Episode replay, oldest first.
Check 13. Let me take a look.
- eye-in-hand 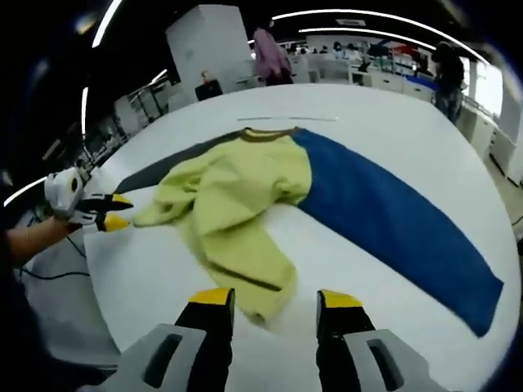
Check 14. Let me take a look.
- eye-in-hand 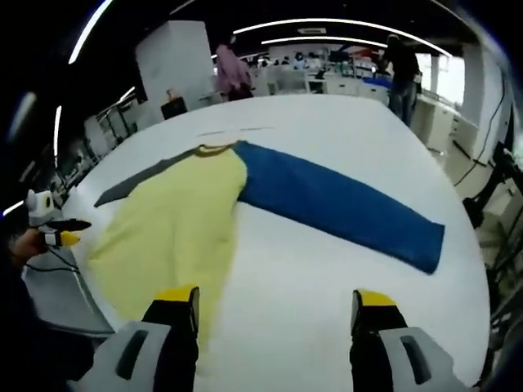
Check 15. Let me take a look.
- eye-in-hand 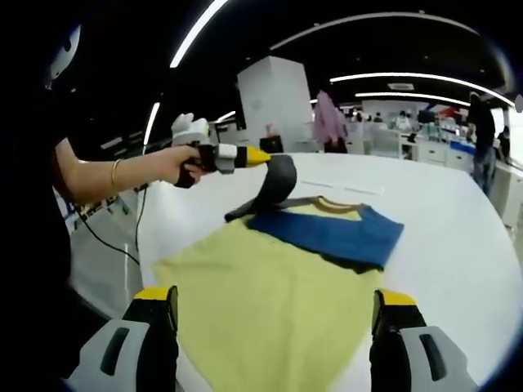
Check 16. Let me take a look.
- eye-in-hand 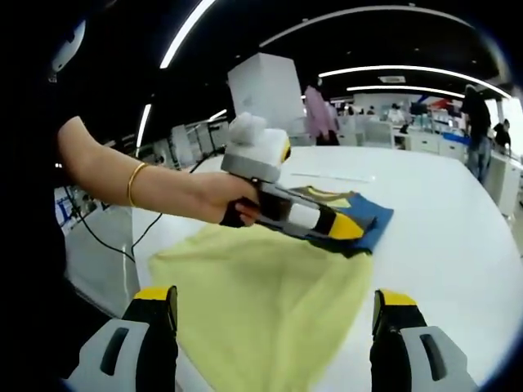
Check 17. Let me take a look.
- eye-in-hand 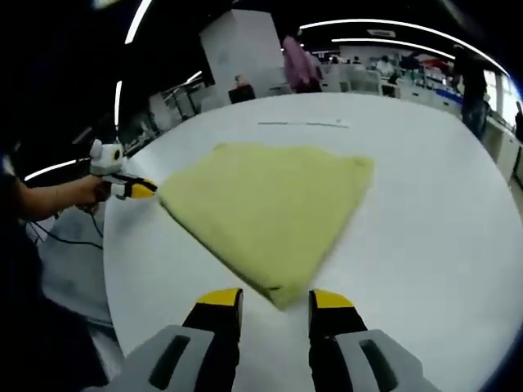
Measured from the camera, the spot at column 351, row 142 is 0.282m away.
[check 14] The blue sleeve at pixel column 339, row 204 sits 0.217m from the camera.
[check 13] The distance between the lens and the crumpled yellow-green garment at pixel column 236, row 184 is 0.168m.
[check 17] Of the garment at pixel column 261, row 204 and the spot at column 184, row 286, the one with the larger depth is the garment at pixel column 261, row 204.
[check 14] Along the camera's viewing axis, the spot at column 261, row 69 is 1.752m out.
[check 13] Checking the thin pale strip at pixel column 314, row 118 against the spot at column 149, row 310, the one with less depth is the spot at column 149, row 310.
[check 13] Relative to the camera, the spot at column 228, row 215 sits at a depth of 0.159m.
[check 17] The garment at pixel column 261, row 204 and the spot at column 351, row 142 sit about 0.215m from each other.
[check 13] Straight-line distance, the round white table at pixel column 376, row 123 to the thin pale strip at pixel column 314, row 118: 0.150m.
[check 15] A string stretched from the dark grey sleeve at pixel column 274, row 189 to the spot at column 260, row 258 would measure 0.132m.
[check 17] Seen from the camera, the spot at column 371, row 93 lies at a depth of 1.468m.
